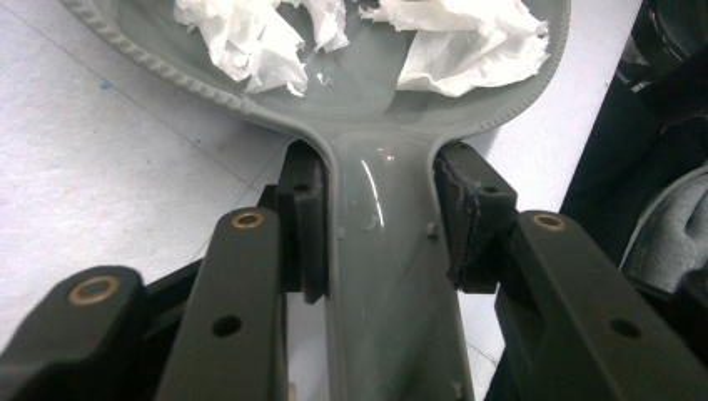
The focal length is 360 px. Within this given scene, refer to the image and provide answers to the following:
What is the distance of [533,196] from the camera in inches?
5.86

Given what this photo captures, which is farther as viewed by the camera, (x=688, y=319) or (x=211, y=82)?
(x=211, y=82)

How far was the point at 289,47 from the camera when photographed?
109 millimetres

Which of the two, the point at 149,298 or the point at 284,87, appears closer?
the point at 149,298

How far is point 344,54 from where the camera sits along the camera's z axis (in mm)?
122

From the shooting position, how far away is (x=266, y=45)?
10.5 cm

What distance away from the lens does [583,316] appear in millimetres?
55

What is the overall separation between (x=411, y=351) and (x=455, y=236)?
0.028m

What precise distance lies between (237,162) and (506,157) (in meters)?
0.105

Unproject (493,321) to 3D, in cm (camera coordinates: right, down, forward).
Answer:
(5.1, 4.4, 13.1)

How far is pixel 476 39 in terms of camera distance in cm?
12.2

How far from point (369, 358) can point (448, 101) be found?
0.087 m

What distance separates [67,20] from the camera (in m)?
0.103

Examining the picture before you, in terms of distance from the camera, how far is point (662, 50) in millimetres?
667

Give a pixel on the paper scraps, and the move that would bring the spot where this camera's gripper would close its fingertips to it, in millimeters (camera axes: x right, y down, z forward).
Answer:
[242,40], offset (-37, -41, -4)

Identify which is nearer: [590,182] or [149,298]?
[149,298]

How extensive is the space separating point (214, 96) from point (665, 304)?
0.103 meters

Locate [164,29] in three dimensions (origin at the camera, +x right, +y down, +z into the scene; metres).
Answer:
(-0.053, -0.048, 0.100)
